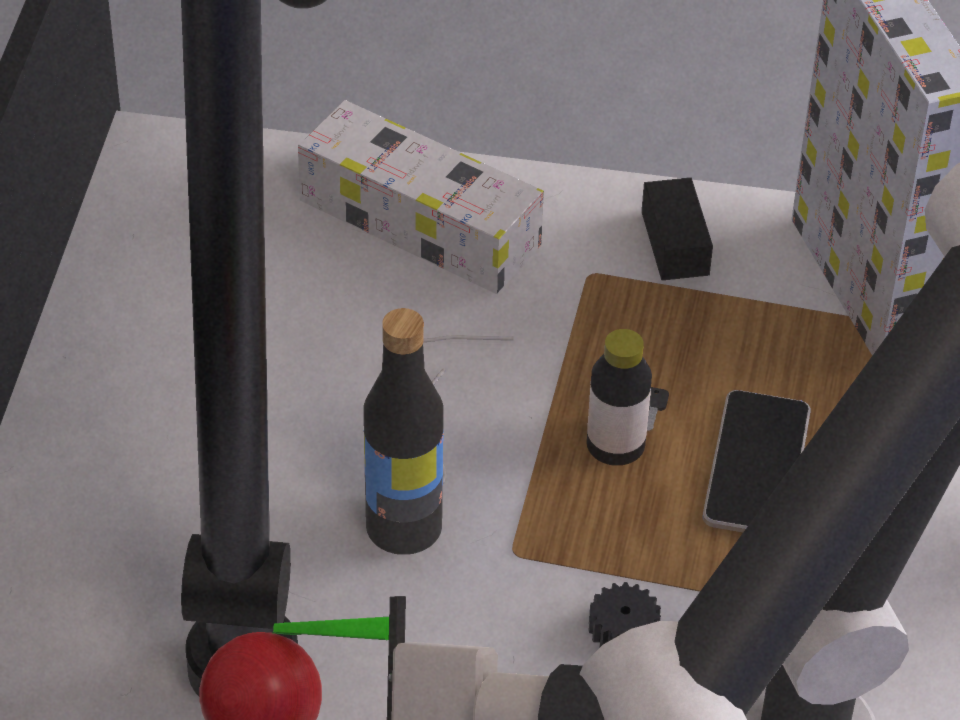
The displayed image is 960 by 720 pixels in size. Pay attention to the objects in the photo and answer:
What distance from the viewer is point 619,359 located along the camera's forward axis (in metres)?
2.07

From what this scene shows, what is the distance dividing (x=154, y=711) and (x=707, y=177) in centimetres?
146.9

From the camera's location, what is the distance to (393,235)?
2309mm

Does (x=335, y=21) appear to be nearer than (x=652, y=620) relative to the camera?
No

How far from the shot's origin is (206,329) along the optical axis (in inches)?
69.65

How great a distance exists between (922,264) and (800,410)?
0.506ft

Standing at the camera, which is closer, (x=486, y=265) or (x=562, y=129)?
(x=486, y=265)

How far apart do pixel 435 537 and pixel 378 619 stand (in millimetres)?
450

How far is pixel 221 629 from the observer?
1.94 m

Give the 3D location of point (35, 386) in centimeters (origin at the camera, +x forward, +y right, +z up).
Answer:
(220.1, -36.4, -2.2)

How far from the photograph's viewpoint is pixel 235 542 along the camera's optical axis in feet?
6.16

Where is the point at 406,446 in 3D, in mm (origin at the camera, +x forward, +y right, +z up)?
(1995, -55, -64)

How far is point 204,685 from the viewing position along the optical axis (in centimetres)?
167.5

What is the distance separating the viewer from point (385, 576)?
2.08 metres

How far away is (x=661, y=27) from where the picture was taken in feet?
11.35

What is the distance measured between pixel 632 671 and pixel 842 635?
28.6cm

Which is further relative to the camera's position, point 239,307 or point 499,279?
point 499,279
